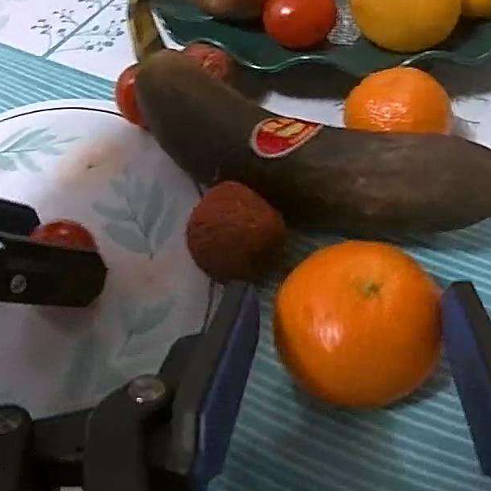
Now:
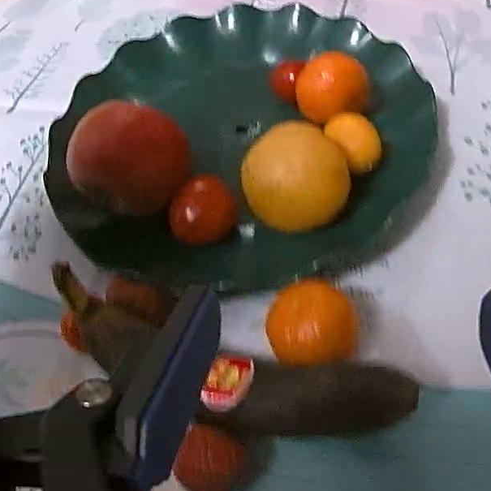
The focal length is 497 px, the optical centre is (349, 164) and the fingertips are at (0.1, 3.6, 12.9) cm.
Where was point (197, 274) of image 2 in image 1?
[281, 60]
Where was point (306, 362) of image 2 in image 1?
[385, 129]
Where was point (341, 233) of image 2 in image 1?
[441, 55]
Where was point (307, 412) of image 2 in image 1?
[377, 170]
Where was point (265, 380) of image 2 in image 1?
[333, 137]
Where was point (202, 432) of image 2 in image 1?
[238, 189]
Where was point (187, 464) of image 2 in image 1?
[207, 218]
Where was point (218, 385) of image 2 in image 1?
[275, 132]
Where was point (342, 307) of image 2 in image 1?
[435, 91]
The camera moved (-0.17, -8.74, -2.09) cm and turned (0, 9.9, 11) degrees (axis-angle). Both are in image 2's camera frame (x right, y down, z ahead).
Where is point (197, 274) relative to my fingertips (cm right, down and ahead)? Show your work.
Match in image 1: (281, 60)
Lens distortion: small
With the camera's turn undone = (281, 60) rotated by (0, -9.9, -11) degrees = (171, 79)
Shift in y = 79 − 274 = -195 px
Pixels from centre = 79 − 164 = -85 px
Depth = (focal length × move down − pixels from centre × move ahead) ÷ shift = (497 × (-8.74) − (-85) × (-2.09)) ÷ (-195) = (-4343.78 − 177.65) ÷ (-195) = -4521.43 ÷ (-195) = 23.2 cm
Right of the camera ≈ -7.5 cm
Down from the camera ≈ 5.4 cm
From the fingertips = (right, down, depth) − fingertips = (-7.5, 5.4, 23.2) − (0.1, 3.6, 12.9) = (-7.6, 1.8, 10.3) cm
Is that point where the fingertips would close? no
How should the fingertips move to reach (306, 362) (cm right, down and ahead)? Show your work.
Match in image 1: (385, 129)
Lens distortion: significant, but it mostly cancels in the depth
With the camera's turn undone = (385, 129) rotated by (0, -9.9, -11) degrees = (292, 131)
Shift in y = 131 − 362 = -231 px
Pixels from centre = 131 − 164 = -33 px
Depth = (focal length × move down − pixels from centre × move ahead) ÷ shift = (497 × (-8.74) − (-33) × (-2.09)) ÷ (-231) = (-4343.78 − 68.97) ÷ (-231) = -4412.75 ÷ (-231) = 19.1 cm
Right of the camera ≈ -1.8 cm
Down from the camera ≈ 8.1 cm
From the fingertips = (right, down, depth) − fingertips = (-1.8, 8.1, 19.1) − (0.1, 3.6, 12.9) = (-1.9, 4.5, 6.2) cm
Is that point where the fingertips would close? no
